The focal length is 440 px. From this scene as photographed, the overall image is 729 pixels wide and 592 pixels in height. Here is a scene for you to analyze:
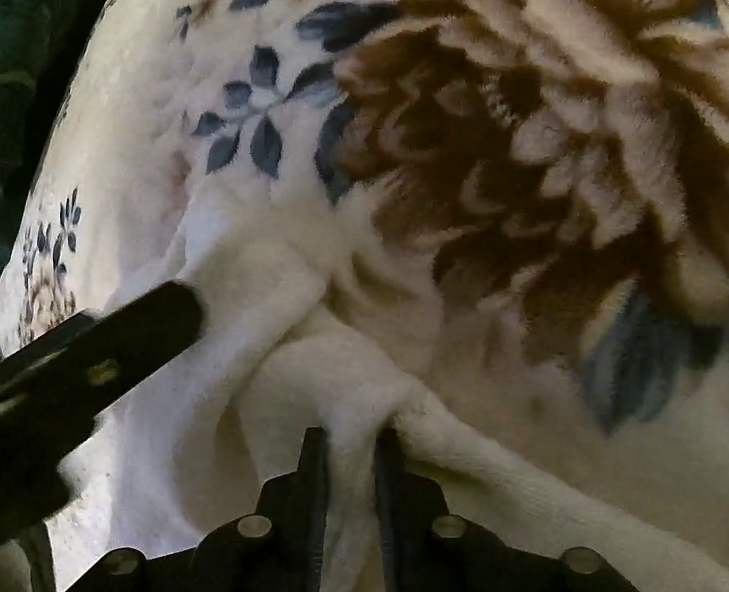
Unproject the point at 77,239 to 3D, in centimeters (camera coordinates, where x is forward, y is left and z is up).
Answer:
(24.3, 18.9, 4.1)

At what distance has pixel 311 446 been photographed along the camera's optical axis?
10.4cm

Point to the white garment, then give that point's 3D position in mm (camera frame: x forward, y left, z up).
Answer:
(283, 303), at (126, 23, -2)

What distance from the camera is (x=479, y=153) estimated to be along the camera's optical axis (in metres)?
0.109

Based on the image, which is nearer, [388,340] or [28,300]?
[388,340]

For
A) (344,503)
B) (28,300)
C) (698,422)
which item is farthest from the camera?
(28,300)

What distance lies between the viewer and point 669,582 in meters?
0.066

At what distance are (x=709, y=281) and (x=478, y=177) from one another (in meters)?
0.064

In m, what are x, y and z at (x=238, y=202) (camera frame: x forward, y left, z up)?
(0.150, 0.045, 0.034)

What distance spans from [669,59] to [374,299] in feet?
0.355

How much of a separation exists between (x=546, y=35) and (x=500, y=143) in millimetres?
39

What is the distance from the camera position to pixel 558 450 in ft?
0.297

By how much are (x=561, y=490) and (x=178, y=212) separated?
0.177 meters

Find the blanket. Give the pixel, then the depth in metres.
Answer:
(566, 133), 0.097 metres

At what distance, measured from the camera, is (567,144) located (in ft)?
0.316

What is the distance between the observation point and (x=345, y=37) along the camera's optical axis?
13.8cm

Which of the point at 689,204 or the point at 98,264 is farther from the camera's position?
the point at 98,264

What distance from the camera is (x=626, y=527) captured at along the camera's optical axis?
0.249ft

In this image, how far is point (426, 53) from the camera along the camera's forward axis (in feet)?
0.394
